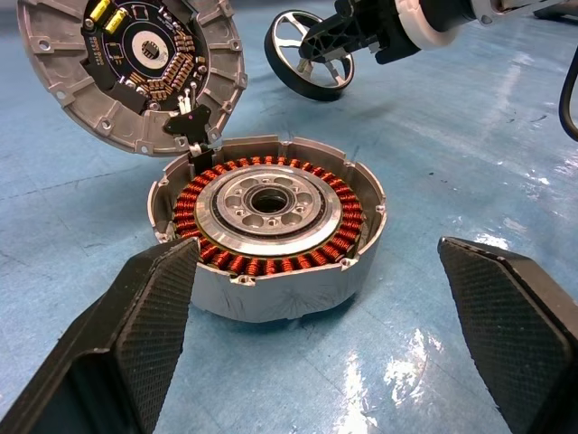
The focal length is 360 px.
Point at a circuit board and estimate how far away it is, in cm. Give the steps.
Position in the image: (147, 62)
Endpoints: (88, 56), (204, 56)
Size in the image = 204 - 88 = 116 px
True size ~ 5.2 cm
Distance from the camera = focal length * true size / size in the image = 360 * 5.2 / 116 = 16.1 cm
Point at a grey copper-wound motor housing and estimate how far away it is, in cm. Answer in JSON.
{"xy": [285, 216], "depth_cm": 14.4}
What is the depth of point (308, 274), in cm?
11.5
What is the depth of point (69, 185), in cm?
19.5
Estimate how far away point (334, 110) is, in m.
0.294
